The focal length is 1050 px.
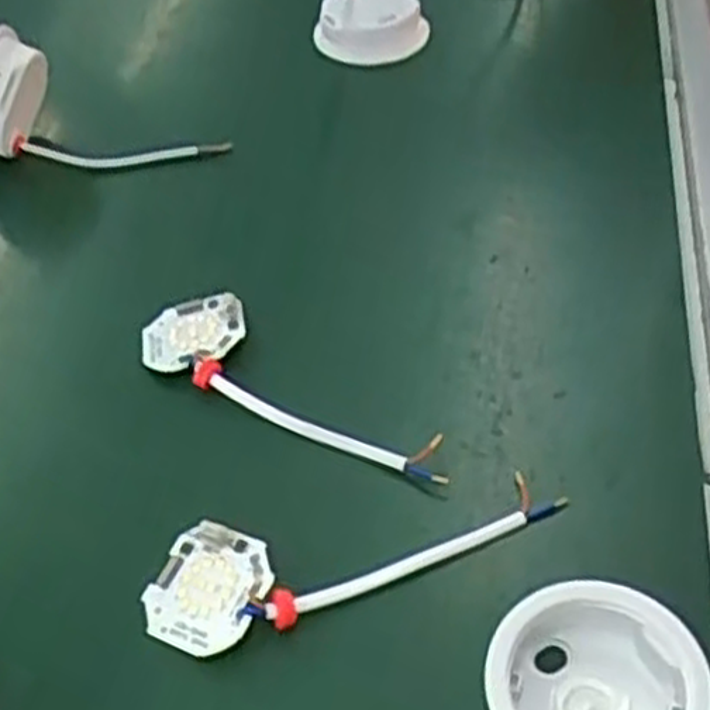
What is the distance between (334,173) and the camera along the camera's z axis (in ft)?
1.998

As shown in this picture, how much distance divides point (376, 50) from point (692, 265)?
25.6cm

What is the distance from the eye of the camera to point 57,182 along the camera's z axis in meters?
0.600

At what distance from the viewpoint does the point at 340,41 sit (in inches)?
25.92

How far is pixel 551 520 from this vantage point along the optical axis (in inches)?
16.14

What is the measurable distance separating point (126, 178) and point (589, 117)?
265 millimetres

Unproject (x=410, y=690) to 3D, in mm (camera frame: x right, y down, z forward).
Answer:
(20, 118, 368)

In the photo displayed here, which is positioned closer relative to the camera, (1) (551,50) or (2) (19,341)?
(2) (19,341)

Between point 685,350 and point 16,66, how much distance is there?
377 mm

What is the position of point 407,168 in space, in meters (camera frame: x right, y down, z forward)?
(0.030, -0.107, 0.600)

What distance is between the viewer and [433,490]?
427 mm

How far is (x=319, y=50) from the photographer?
0.667 meters

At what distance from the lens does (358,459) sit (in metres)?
0.440

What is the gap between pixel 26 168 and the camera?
1.978ft

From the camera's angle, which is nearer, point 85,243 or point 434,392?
point 434,392

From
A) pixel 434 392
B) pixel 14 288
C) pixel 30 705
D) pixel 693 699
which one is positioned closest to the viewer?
pixel 693 699

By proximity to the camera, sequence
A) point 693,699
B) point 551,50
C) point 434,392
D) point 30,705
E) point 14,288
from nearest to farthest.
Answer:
1. point 693,699
2. point 30,705
3. point 434,392
4. point 14,288
5. point 551,50

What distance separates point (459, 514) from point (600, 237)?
184 millimetres

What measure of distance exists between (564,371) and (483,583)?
0.119 meters

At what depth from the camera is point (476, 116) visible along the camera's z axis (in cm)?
61.3

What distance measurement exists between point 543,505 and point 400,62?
1.122 feet

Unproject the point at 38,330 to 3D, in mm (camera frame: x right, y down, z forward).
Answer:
(-151, -12, 508)
